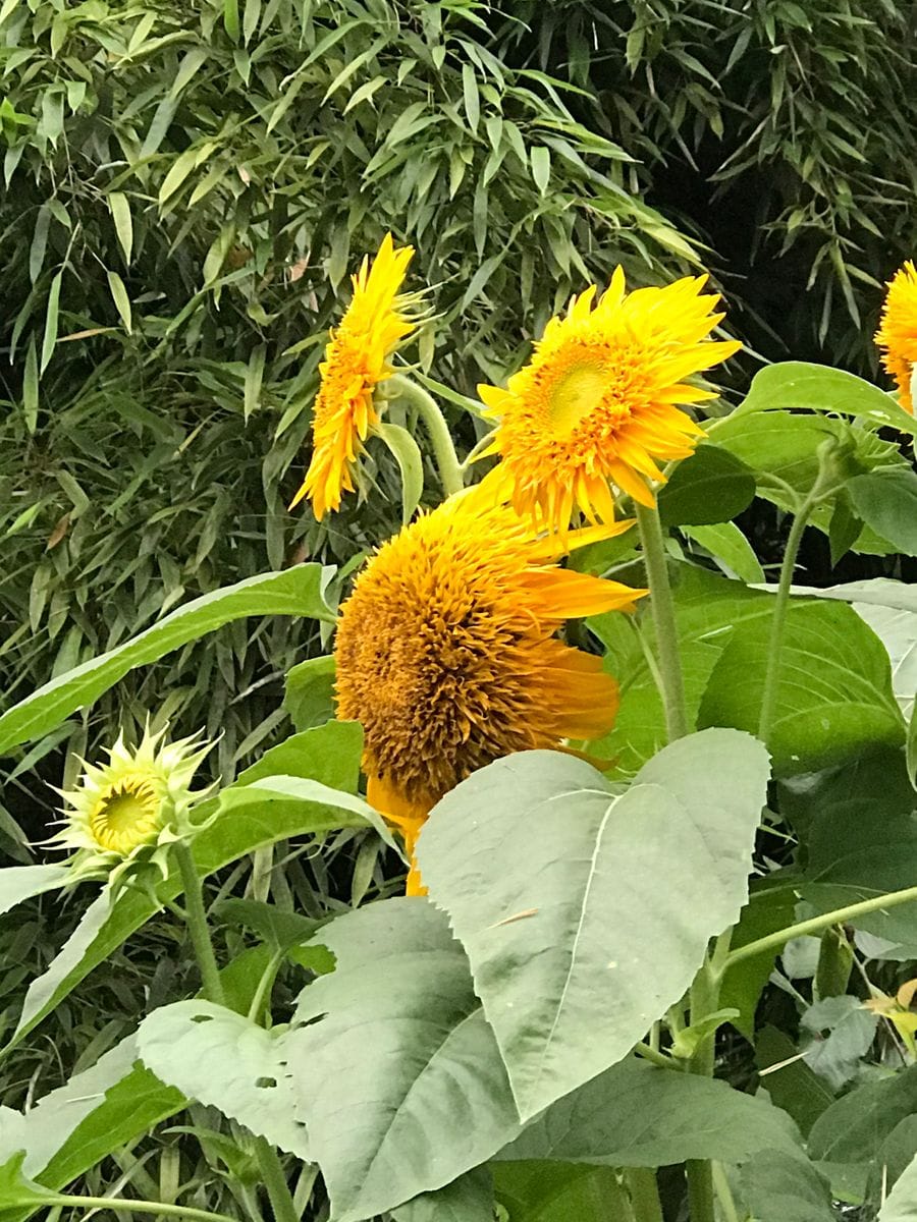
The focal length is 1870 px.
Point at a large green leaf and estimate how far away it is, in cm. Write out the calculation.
Position in the image: (589, 894)
Opposite edges: (490, 1022), (721, 729)
Size in pixels = √((721 - 490)² + (1022 - 729)²) = 373 px
True size ≈ 13.8 cm
Depth = focal length · true size / size in pixels = 1870 · 13.8 / 373 = 69.2 cm
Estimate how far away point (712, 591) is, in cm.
93.7
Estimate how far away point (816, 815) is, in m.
0.885
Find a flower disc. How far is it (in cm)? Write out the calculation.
Position in the image: (465, 654)
Opposite edges: (384, 811), (533, 537)
Size in pixels = √((533 - 384)² + (811 - 537)²) = 312 px
True size ≈ 13.7 cm
Depth = focal length · true size / size in pixels = 1870 · 13.7 / 312 = 82.1 cm
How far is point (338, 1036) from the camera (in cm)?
71.1
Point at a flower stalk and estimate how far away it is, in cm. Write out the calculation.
Position in the image: (785, 581)
Opposite edges: (758, 735), (829, 440)
Size in pixels = √((829 - 758)² + (735 - 440)²) = 303 px
True size ≈ 13.8 cm
Depth = focal length · true size / size in pixels = 1870 · 13.8 / 303 = 85.2 cm
